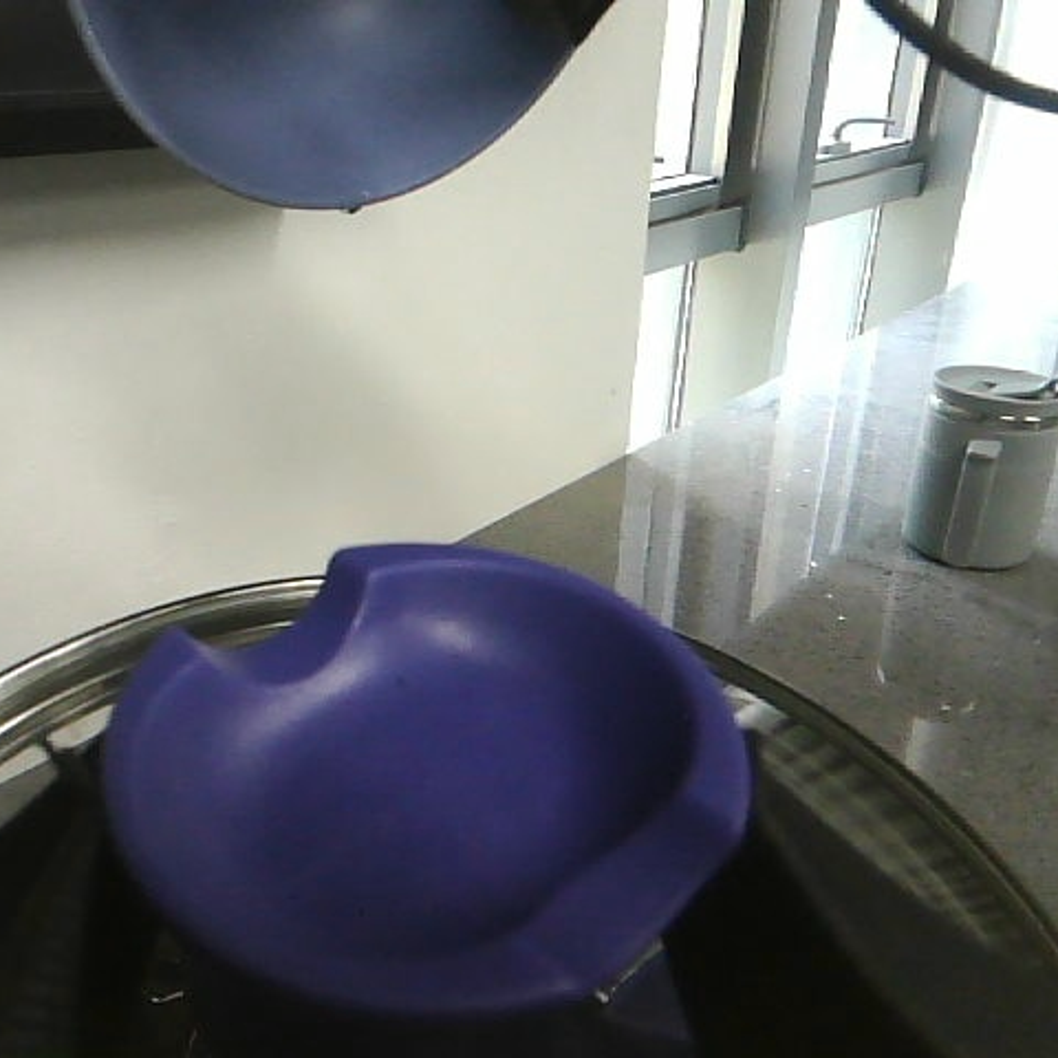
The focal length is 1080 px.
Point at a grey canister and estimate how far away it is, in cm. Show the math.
Position in the image: (992, 419)
Opposite edges: (962, 565), (1004, 369)
Apparent size = √((1004 - 962)² + (565 - 369)²) = 200 px
Actual size ≈ 14.0 cm
Distance from the camera = focal length · actual size / apparent size = 1080 · 14.0 / 200 = 75.6 cm
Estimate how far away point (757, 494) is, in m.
0.863
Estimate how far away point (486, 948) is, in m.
0.074
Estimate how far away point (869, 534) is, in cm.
80.5
